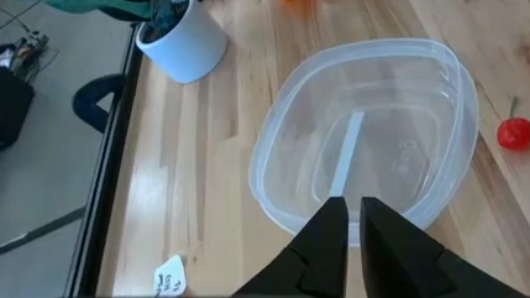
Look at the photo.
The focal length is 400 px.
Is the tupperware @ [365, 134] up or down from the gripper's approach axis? down
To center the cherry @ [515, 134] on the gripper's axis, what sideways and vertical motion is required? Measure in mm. right by 120; down by 28
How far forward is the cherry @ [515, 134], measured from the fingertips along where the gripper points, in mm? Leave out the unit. 162
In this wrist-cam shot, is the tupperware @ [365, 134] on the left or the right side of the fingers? right
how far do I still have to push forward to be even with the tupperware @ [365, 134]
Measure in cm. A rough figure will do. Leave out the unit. 23
